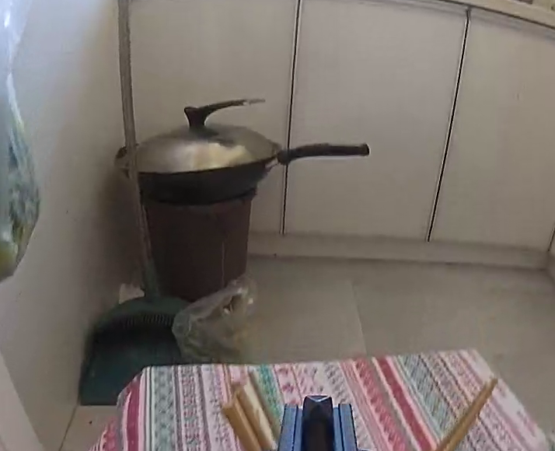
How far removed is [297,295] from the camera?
3.896ft

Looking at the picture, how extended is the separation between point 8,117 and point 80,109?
0.737 m

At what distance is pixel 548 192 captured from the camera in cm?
121.3

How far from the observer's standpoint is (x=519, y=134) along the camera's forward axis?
1.142 metres

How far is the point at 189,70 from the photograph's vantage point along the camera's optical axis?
108.4cm

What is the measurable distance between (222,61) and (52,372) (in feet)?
2.495

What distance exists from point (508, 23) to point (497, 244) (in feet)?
2.093

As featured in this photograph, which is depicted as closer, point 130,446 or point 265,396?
point 130,446

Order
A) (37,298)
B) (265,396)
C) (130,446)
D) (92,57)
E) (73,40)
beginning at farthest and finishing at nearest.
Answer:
(92,57) → (73,40) → (37,298) → (265,396) → (130,446)

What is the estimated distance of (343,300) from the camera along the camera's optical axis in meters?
1.172

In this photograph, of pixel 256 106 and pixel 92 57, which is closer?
pixel 92 57

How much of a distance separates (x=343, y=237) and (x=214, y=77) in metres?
0.546

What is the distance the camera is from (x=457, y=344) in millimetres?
1025

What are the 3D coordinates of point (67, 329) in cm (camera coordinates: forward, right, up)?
(80.4, -38.8, -17.6)

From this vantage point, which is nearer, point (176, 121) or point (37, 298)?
point (37, 298)

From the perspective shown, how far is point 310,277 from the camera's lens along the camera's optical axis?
4.124ft

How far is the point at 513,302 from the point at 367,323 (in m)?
0.448

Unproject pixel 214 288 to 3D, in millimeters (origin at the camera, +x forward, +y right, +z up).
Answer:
(1051, -141, -136)

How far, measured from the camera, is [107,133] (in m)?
1.009

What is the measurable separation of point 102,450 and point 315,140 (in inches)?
34.88

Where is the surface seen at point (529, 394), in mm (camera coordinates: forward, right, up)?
(869, 535, -346)

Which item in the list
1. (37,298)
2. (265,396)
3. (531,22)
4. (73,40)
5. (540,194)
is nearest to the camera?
(265,396)

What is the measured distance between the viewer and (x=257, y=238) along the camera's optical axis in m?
1.293
